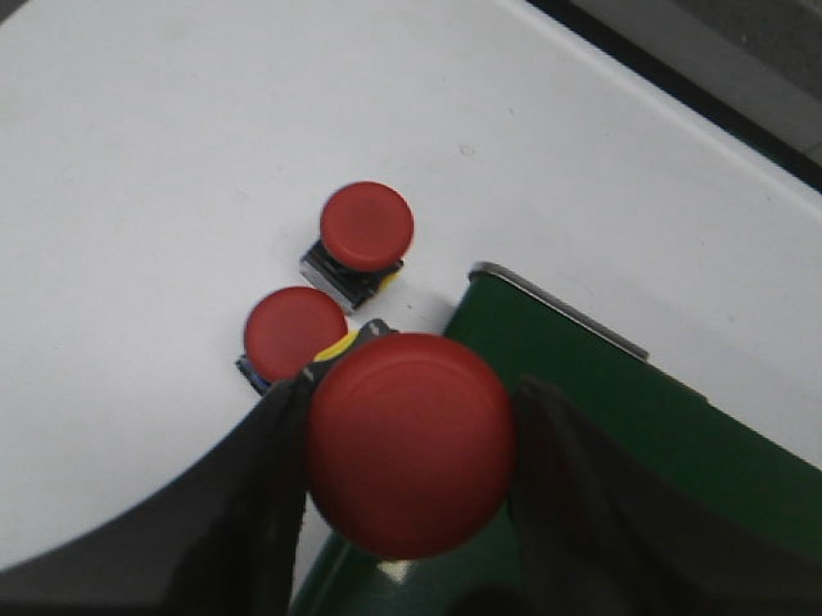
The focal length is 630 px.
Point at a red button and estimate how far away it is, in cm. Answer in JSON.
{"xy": [409, 443], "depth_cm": 11.1}
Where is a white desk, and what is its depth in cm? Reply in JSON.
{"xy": [156, 168], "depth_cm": 31.4}
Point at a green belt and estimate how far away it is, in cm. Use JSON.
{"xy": [645, 419], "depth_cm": 25.8}
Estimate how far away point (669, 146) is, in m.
0.389
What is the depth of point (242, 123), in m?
0.332
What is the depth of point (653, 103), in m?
0.396
